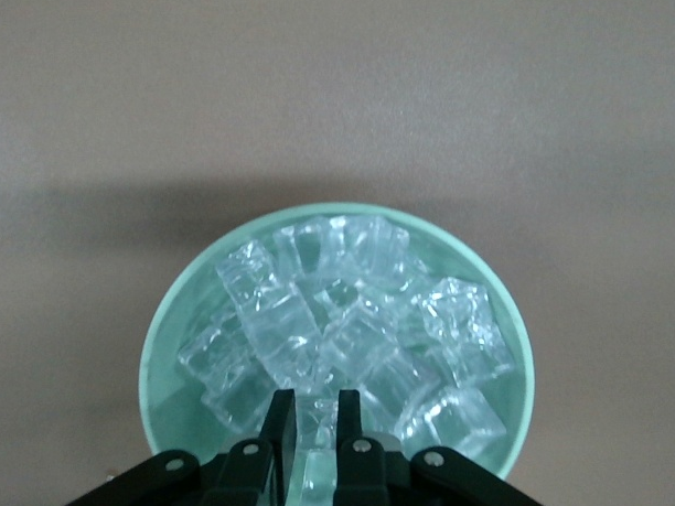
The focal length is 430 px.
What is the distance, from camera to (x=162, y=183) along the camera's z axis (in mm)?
183

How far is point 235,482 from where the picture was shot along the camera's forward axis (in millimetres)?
99

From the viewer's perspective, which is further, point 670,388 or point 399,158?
point 670,388

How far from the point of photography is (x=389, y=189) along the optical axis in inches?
7.25

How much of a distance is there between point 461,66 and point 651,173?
0.10 m

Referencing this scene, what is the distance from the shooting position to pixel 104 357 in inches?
7.77

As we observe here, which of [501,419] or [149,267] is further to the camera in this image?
[149,267]

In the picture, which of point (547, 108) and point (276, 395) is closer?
point (276, 395)

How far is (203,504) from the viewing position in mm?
88

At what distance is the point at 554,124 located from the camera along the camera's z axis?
0.18 metres

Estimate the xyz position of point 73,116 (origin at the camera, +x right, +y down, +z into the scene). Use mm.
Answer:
(-109, -57, 178)

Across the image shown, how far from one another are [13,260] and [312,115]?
146mm

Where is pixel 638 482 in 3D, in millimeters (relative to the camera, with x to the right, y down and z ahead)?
(154, 117, 212)

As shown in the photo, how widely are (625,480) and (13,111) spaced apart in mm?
332

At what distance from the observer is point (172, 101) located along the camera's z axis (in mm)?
177

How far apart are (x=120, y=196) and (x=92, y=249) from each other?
2.7cm

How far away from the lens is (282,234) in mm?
161

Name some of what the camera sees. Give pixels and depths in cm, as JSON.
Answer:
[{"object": "ice chunk", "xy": [318, 472], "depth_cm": 17.9}]
